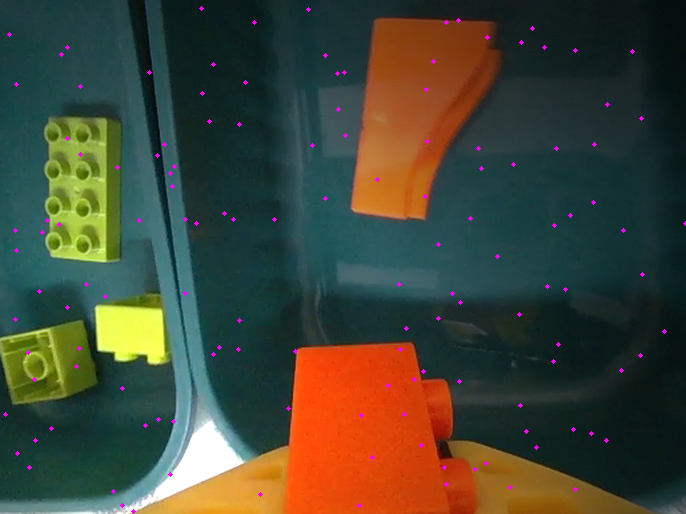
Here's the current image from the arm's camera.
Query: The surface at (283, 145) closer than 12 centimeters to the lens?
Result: no
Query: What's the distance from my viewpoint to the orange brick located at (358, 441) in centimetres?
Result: about 7.5 centimeters
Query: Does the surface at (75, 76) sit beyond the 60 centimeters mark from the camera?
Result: no
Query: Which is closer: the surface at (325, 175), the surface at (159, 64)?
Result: the surface at (159, 64)
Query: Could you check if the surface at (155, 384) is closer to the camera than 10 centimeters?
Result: no
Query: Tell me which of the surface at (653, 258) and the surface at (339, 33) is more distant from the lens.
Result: the surface at (339, 33)
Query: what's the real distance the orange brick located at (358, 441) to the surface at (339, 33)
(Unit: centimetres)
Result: about 17.5 centimeters
